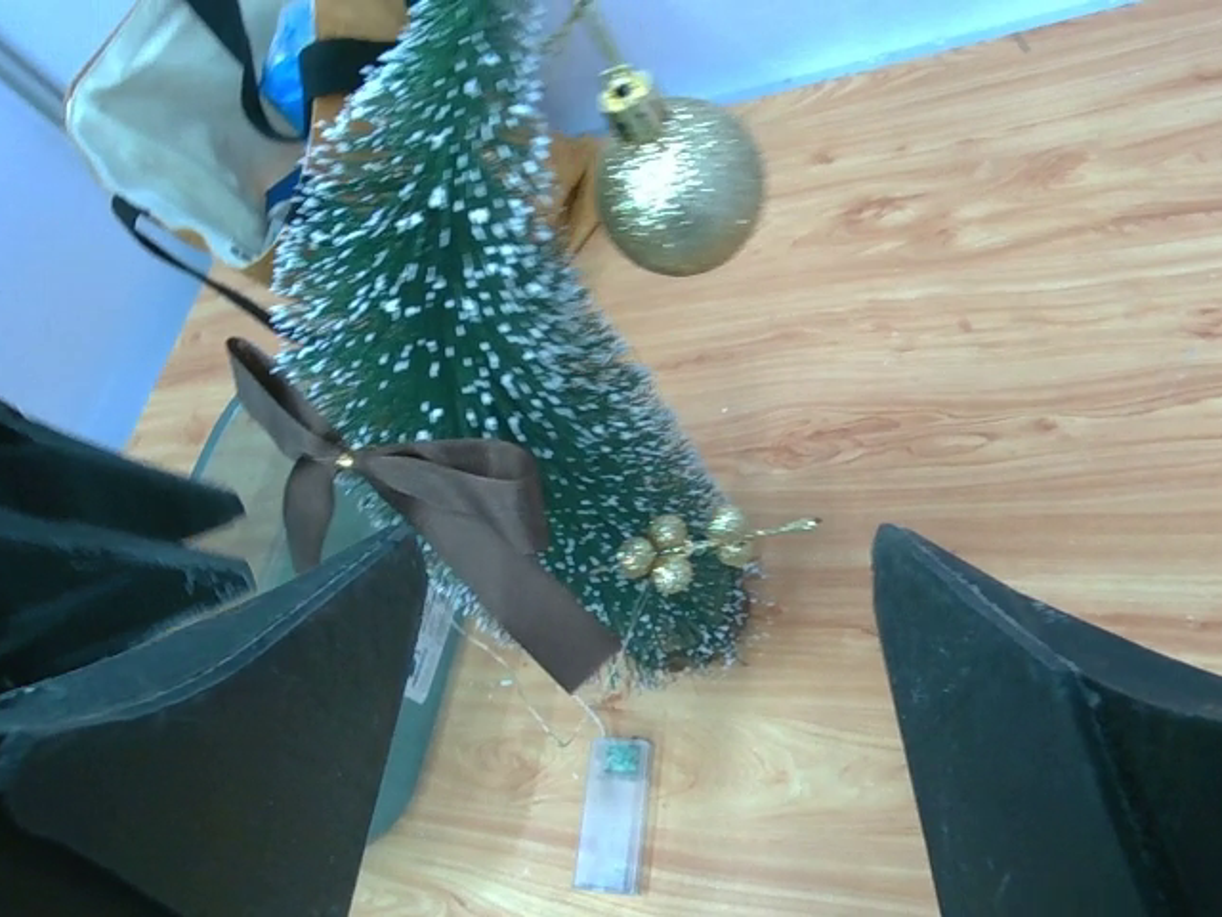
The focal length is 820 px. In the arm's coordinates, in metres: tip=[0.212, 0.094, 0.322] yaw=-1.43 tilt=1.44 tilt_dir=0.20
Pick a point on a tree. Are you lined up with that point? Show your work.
Tree: at (449, 335)
Spot straight below the gripper: (897, 804)
Error right in the picture ~ -0.032 m
Error up in the picture ~ 0.050 m
Picture right, in the arm's axes = (cos(yaw), sin(yaw)) = (cos(-1.43), sin(-1.43)) = (0.140, -0.990)
Picture up, in the arm's axes = (-sin(yaw), cos(yaw)) = (0.990, 0.140)
Move = error right * picture right + error up * picture up = -0.032 * (0.140, -0.990) + 0.050 * (0.990, 0.140) = (0.045, 0.039) m
New position = tip + move = (0.212, 0.094) + (0.045, 0.039) = (0.257, 0.133) m
Length of the move = sqrt(0.045**2 + 0.039**2) = 0.060 m
Lined up (within 0.02 m)? 0.060 >= 0.02, so no
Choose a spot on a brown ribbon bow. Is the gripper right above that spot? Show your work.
Brown ribbon bow: at (461, 486)
Spot straight below the gripper: (897, 804)
Error right in the picture ~ -0.041 m
Error up in the picture ~ 0.026 m
Picture right, in the arm's axes = (cos(yaw), sin(yaw)) = (cos(-1.43), sin(-1.43)) = (0.140, -0.990)
Picture up, in the arm's axes = (-sin(yaw), cos(yaw)) = (0.990, 0.140)
Move = error right * picture right + error up * picture up = -0.041 * (0.140, -0.990) + 0.026 * (0.990, 0.140) = (0.020, 0.044) m
New position = tip + move = (0.212, 0.094) + (0.020, 0.044) = (0.232, 0.138) m
Length of the move = sqrt(0.020**2 + 0.044**2) = 0.048 m
Lined up (within 0.02 m)? 0.048 >= 0.02, so no
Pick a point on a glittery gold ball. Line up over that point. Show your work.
Glittery gold ball: at (669, 533)
Spot straight below the gripper: (897, 804)
Error right in the picture ~ -0.037 m
Error up in the picture ~ 0.063 m
Picture right, in the arm's axes = (cos(yaw), sin(yaw)) = (cos(-1.43), sin(-1.43)) = (0.140, -0.990)
Picture up, in the arm's axes = (-sin(yaw), cos(yaw)) = (0.990, 0.140)
Move = error right * picture right + error up * picture up = -0.037 * (0.140, -0.990) + 0.063 * (0.990, 0.140) = (0.057, 0.045) m
New position = tip + move = (0.212, 0.094) + (0.057, 0.045) = (0.269, 0.139) m
Length of the move = sqrt(0.057**2 + 0.045**2) = 0.073 m
Lined up to begin with (within 0.02 m)? 0.073 >= 0.02, so no
